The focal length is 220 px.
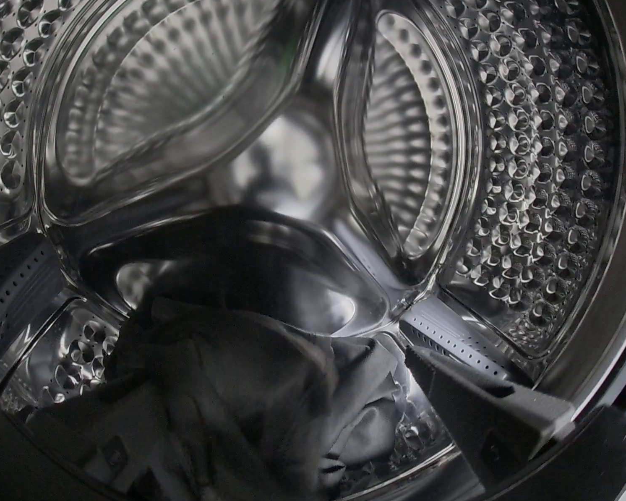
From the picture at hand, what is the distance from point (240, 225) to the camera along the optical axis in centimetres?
17.6

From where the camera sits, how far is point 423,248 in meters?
0.277

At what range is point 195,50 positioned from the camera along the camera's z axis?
0.121 m

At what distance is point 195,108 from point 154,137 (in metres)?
0.041

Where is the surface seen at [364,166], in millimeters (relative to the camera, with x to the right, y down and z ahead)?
(46, -74, 184)

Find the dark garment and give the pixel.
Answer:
(223, 421)

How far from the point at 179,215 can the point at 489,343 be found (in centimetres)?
32.0

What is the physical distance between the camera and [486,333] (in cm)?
19.5

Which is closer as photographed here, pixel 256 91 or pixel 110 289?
pixel 256 91

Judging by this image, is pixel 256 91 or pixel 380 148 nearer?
pixel 256 91

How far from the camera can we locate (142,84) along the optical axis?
0.120 m

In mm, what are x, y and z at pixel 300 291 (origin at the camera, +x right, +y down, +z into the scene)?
(-14, 46, 244)

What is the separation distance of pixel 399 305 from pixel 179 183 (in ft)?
0.960

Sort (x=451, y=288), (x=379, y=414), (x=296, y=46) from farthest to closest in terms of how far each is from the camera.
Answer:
(x=451, y=288)
(x=379, y=414)
(x=296, y=46)

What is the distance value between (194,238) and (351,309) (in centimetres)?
20.4

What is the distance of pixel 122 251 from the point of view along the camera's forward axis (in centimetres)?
16.9

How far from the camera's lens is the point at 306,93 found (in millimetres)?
142

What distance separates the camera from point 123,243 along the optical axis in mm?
165
